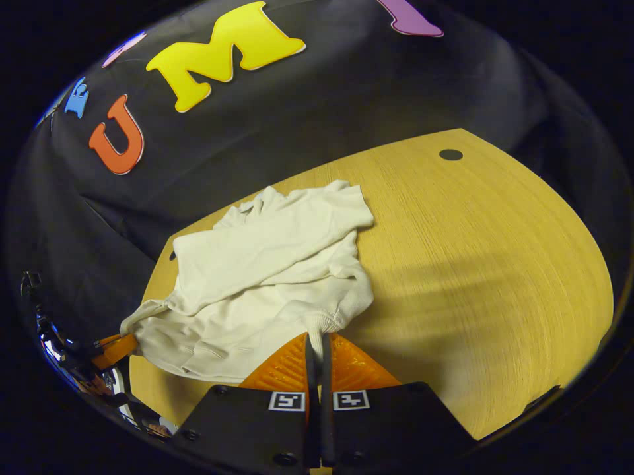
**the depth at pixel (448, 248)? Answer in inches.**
roughly 9.9 inches

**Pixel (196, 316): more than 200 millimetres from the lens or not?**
yes

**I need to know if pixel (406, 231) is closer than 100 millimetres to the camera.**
no

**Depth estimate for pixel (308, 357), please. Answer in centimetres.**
roughly 10.4 centimetres

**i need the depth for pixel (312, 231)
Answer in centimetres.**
roughly 35.6 centimetres

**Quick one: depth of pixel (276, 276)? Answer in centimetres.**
roughly 31.6 centimetres

